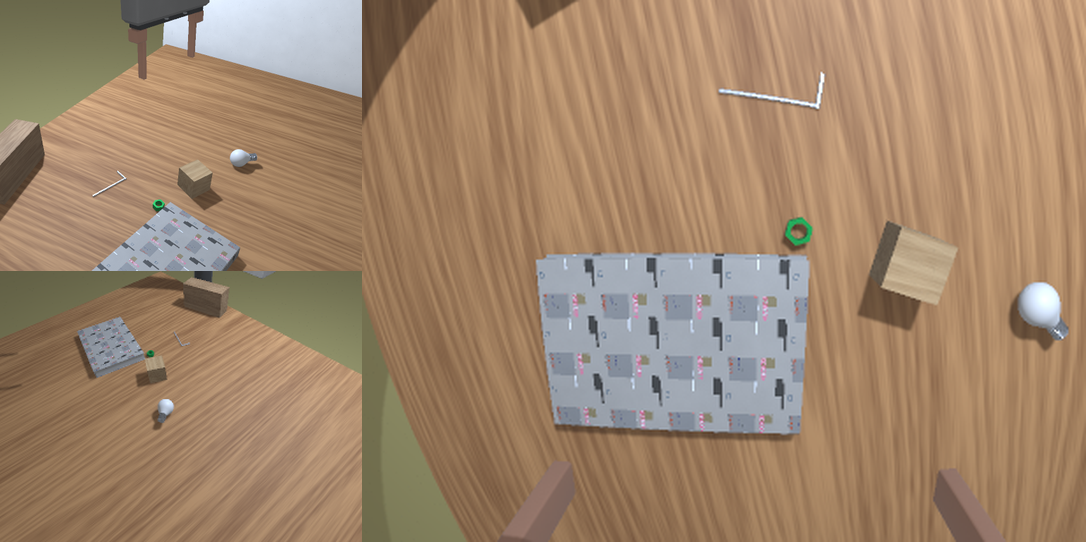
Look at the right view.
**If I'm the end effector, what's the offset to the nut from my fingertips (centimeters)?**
right 3.0, up 3.8, forward 29.0

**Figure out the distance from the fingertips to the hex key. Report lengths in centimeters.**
32.6

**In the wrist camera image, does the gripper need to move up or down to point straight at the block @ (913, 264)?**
up

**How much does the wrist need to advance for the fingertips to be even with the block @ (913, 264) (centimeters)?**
25.4

